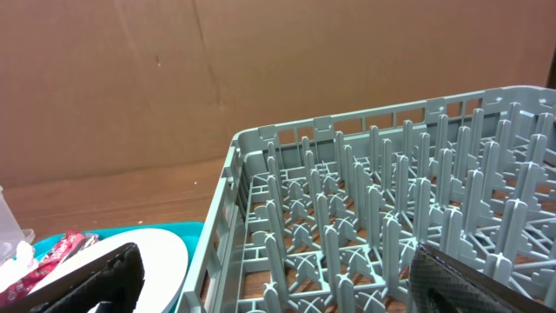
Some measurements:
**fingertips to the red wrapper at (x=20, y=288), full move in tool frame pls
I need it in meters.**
Left 0.30 meters / down 0.21 meters / forward 0.16 meters.

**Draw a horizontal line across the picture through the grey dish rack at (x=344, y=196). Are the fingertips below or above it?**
Below.

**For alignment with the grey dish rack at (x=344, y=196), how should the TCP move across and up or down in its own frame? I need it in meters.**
Right 0.10 meters / down 0.16 meters.

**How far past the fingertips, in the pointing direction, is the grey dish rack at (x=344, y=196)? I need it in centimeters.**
~28 centimeters.

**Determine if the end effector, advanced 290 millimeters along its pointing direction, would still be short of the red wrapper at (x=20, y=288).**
No.

